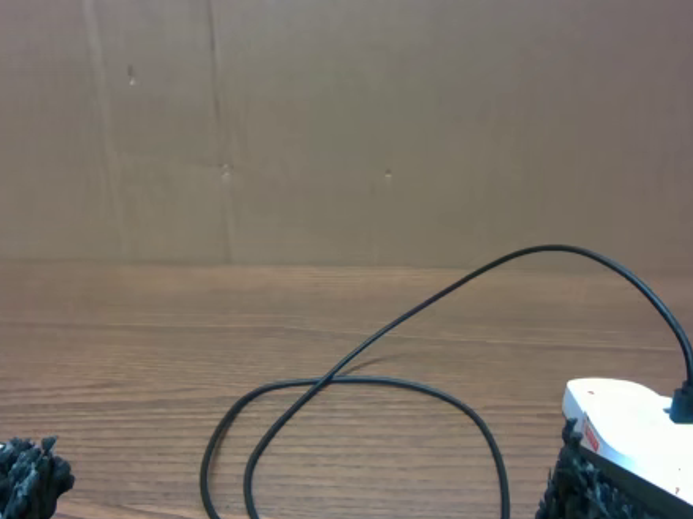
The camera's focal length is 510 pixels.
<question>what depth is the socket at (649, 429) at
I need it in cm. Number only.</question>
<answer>28</answer>
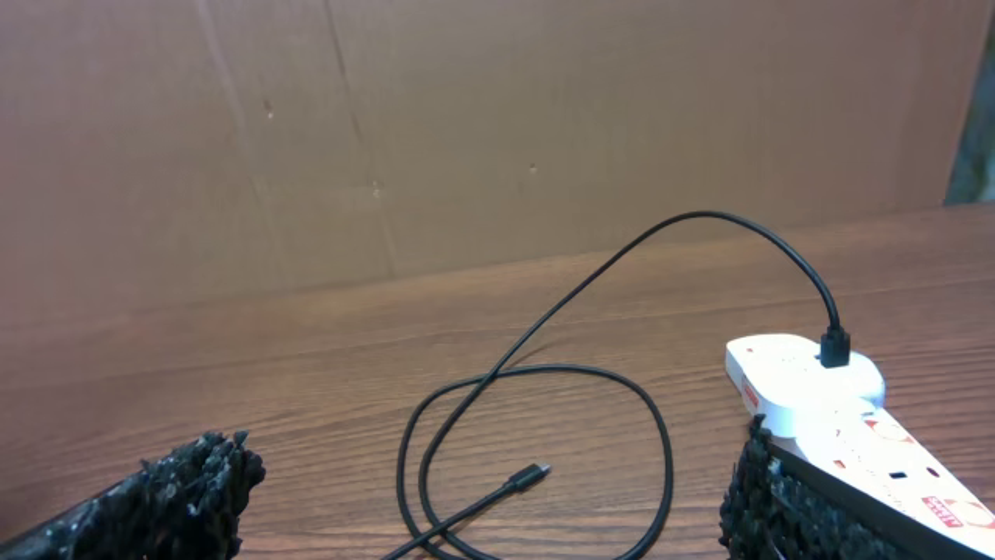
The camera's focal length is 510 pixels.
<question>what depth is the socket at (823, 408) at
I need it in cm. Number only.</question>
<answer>27</answer>
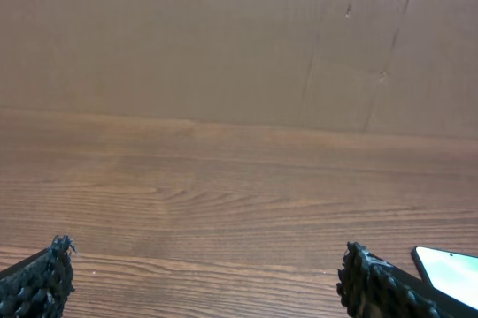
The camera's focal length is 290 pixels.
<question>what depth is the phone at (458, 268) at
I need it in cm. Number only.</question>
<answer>30</answer>
